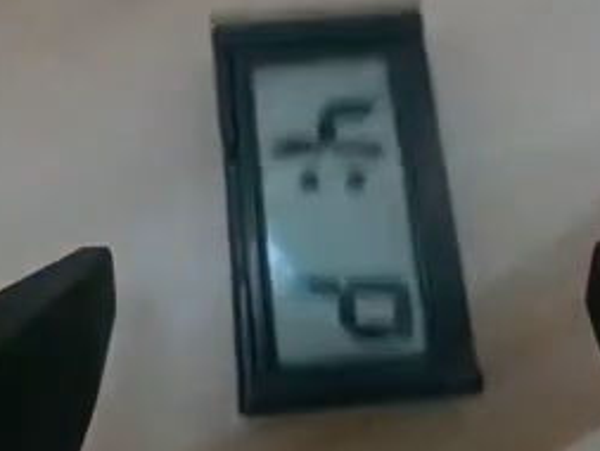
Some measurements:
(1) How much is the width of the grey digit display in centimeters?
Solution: 2.0
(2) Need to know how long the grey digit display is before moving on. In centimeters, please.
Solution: 4.4
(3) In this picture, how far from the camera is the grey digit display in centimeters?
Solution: 10.9
